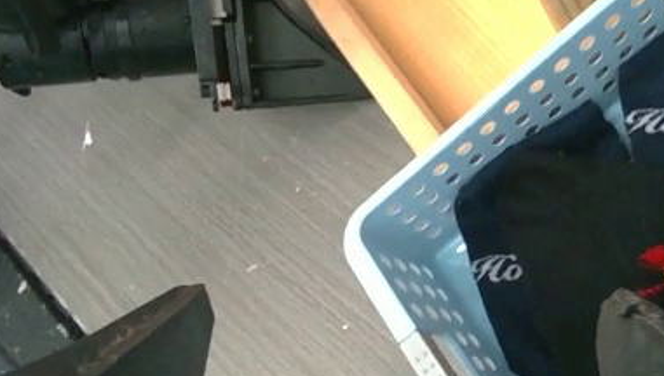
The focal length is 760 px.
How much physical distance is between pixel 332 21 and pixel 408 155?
0.292 ft

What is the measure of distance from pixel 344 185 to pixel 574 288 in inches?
6.70

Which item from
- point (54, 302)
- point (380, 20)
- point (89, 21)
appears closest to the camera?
point (89, 21)

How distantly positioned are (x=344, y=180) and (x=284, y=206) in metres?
0.04

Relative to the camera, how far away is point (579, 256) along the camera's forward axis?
341 millimetres

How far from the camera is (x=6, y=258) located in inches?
23.50

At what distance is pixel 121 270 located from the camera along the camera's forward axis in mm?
539

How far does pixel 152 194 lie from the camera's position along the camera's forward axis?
543 millimetres

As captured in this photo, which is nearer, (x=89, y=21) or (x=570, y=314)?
(x=570, y=314)

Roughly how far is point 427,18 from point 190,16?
0.14 meters

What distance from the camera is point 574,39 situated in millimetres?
328

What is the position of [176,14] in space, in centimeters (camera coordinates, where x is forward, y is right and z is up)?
(41.7, -8.1, 9.2)

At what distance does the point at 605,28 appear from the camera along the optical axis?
33.3 cm

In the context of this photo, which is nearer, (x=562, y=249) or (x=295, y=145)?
(x=562, y=249)

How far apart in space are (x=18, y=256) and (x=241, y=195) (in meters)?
0.21

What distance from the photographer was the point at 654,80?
35.3 cm

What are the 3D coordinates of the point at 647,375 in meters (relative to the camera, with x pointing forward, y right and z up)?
(0.114, 0.050, -0.030)

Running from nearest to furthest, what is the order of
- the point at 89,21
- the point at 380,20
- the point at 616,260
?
the point at 616,260
the point at 89,21
the point at 380,20

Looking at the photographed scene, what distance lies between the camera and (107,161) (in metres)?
0.57

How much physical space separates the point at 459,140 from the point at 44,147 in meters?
0.39

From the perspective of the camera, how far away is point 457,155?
353 mm

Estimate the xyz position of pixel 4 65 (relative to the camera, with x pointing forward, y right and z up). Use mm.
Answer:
(417, -170, 64)

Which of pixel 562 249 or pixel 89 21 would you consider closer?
pixel 562 249
